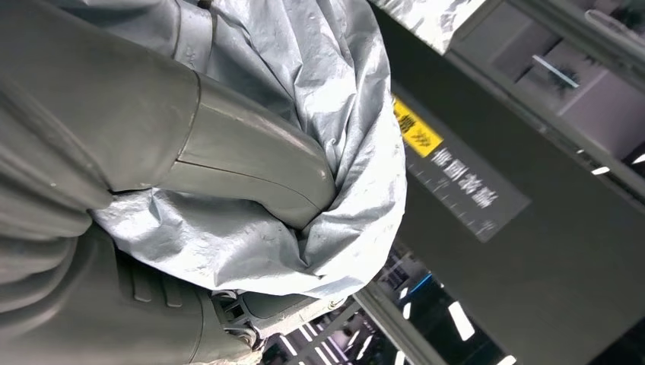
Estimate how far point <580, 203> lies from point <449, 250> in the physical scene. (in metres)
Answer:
0.098 m.
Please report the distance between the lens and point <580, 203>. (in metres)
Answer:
0.236 m.
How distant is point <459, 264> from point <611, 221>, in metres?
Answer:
0.107 m.
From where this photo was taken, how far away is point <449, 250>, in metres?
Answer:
0.255 m.
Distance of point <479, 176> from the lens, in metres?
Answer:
0.257 m.
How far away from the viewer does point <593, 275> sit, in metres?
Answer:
0.226 m.
